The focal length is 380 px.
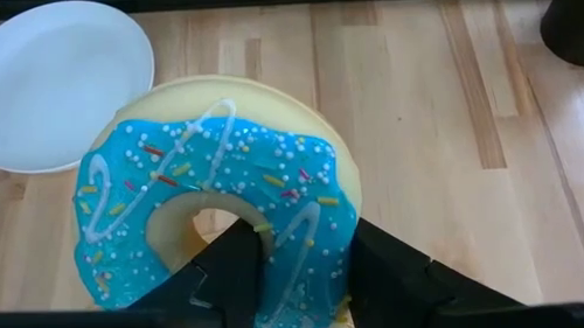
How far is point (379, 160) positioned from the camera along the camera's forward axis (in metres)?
0.35

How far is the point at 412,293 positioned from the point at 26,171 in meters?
0.36

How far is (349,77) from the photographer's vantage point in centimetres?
38.5

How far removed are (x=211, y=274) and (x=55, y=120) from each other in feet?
1.19

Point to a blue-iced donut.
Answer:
[214, 235]

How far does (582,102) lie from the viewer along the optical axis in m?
0.38

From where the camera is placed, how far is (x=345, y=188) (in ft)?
0.29

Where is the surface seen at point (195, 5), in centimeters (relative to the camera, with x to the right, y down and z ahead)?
(-10.6, -17.4, 41.3)

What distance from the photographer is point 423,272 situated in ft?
0.24

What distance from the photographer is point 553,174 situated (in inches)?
13.74

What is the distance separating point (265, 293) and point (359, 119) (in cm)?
29.3

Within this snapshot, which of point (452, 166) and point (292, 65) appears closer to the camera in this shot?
point (452, 166)

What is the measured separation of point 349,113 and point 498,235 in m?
0.17

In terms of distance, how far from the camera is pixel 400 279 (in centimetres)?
7.2

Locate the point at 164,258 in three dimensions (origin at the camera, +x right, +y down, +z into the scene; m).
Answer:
(-0.033, 0.024, 0.096)

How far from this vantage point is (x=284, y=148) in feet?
0.27

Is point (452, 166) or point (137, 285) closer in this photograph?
point (137, 285)

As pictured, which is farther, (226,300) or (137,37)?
(137,37)
